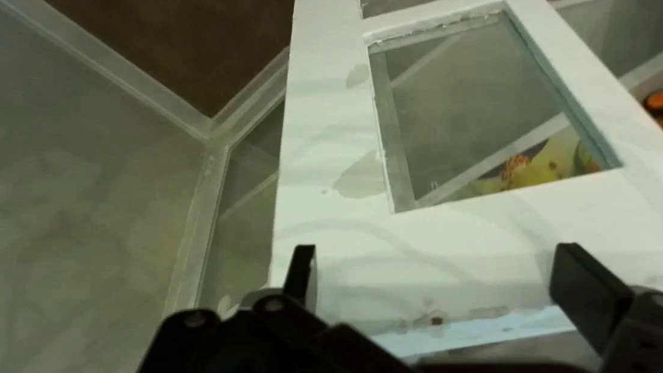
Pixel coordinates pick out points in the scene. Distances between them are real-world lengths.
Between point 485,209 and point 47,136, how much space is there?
0.935 m

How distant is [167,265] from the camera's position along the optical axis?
926 millimetres

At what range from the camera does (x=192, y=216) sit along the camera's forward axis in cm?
102.4

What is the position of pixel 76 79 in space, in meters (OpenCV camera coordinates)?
(-0.560, -0.235, 1.014)

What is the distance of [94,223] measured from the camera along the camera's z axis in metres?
0.860

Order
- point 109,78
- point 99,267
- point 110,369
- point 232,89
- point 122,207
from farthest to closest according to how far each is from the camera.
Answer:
point 232,89
point 109,78
point 122,207
point 99,267
point 110,369

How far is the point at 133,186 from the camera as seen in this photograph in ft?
3.180

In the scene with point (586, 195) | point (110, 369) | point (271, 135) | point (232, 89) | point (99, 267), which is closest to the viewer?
point (586, 195)

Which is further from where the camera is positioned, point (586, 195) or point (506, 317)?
point (586, 195)

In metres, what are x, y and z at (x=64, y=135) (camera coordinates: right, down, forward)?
(-0.530, -0.101, 0.914)

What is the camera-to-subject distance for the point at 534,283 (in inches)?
6.34

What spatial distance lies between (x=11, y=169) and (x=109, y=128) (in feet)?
0.779

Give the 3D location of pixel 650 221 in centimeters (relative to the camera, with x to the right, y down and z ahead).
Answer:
(12.4, 1.4, 16.6)

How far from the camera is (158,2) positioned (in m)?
1.032

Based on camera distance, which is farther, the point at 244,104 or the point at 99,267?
the point at 244,104

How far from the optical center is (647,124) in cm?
20.1

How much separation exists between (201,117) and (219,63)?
0.172 meters

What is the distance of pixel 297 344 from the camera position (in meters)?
0.096

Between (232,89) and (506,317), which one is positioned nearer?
(506,317)

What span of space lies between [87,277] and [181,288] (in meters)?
0.164

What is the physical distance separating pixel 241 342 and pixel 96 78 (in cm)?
111.3

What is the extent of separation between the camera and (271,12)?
104.8cm

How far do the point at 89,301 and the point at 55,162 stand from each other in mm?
283
